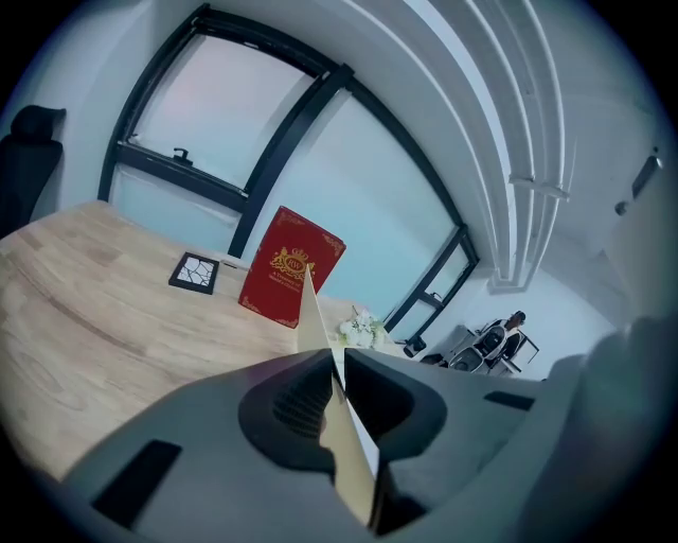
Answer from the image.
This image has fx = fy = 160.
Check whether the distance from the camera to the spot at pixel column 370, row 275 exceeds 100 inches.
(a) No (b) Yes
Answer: (a) No
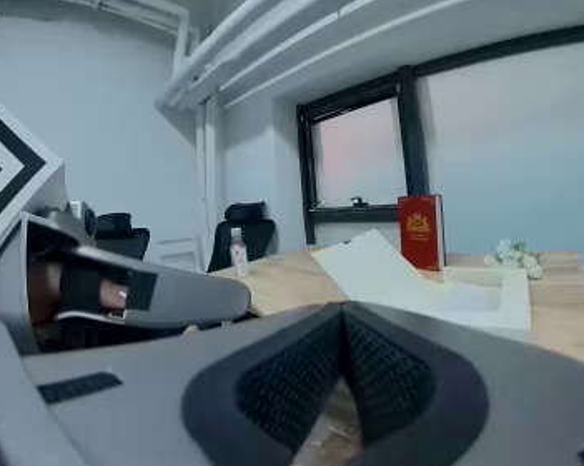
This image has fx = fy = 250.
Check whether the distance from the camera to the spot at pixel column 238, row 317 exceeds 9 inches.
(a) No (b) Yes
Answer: (a) No
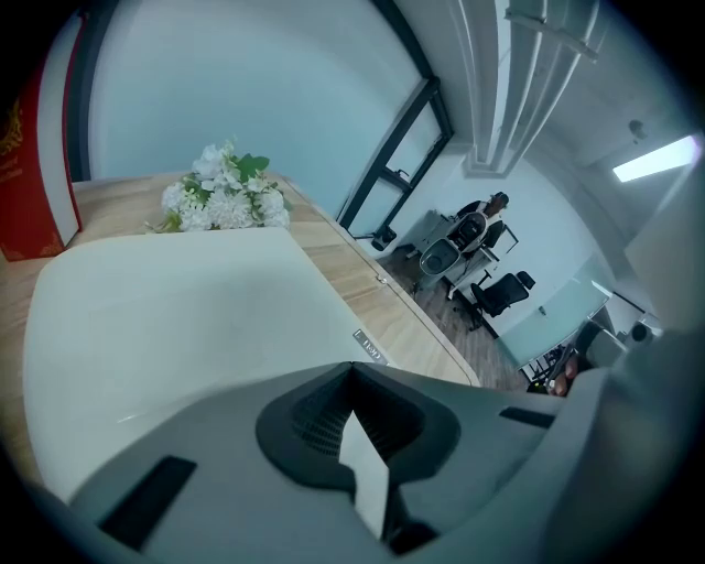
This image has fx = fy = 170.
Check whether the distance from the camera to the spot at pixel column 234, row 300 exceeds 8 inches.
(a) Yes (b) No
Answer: (b) No
